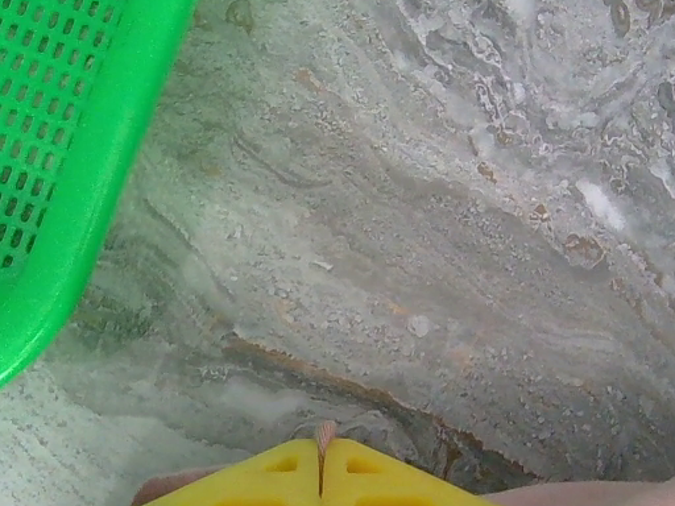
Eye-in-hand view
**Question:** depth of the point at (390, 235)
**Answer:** 24.6 cm or so.

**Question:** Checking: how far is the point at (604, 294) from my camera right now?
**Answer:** I'd say 26.4 cm.

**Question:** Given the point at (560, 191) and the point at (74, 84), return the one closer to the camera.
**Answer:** The point at (74, 84), by the look of it.

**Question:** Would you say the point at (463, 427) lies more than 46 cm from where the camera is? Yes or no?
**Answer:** No

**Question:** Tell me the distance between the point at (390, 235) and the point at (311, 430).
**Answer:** My estimate is 9.7 cm.

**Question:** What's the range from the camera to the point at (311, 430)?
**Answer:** Its depth is about 23.0 cm.

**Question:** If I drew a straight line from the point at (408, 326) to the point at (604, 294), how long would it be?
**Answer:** The distance is about 10.4 cm.

